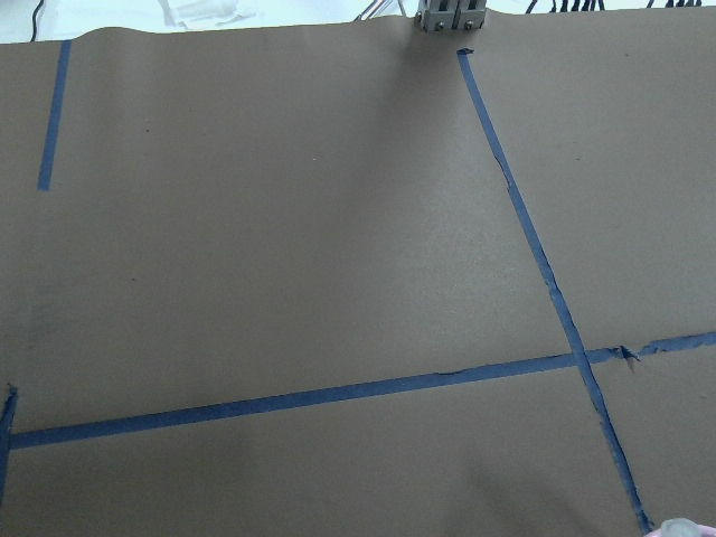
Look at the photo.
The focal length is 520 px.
What's the distance from my viewpoint to the surface at (x=465, y=484)?
=> Depth: 0.337 meters.
distance camera the surface at (x=535, y=71)
=> That's 0.541 meters.
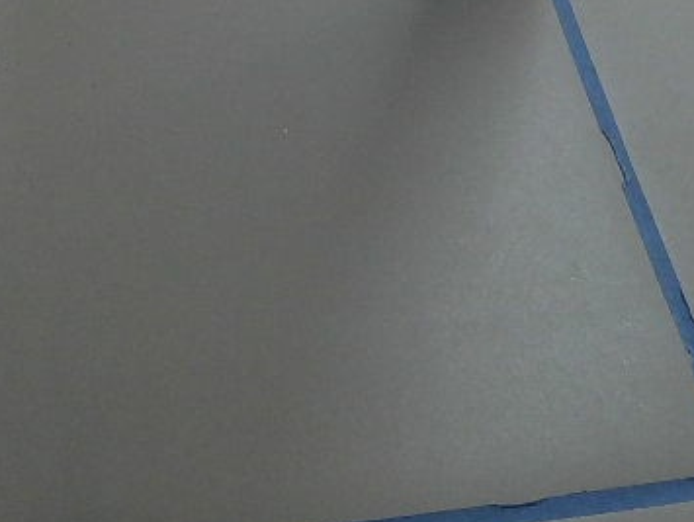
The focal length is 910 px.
What's the distance from my viewpoint to the surface at (x=384, y=464)?
=> Depth: 0.373 meters.
distance camera the surface at (x=653, y=478)
=> That's 0.376 meters.
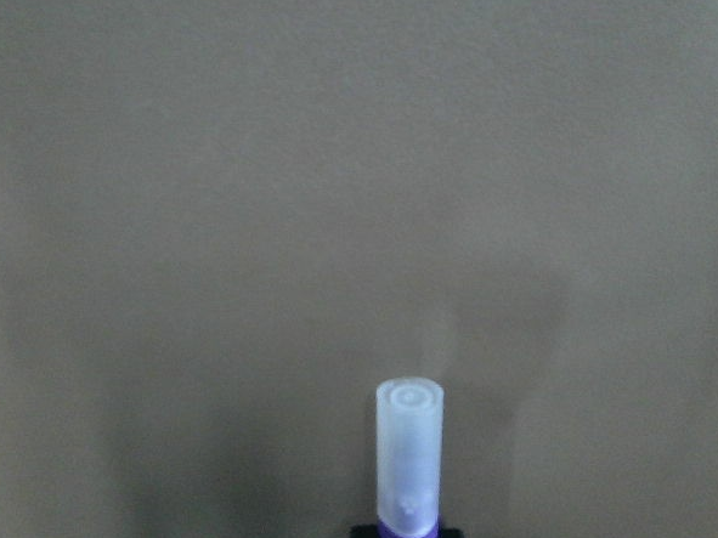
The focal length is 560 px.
What's the distance from my viewpoint to the surface at (x=423, y=56)?
=> Depth: 0.122 meters.
distance camera the surface at (x=580, y=62)
=> That's 0.123 meters.
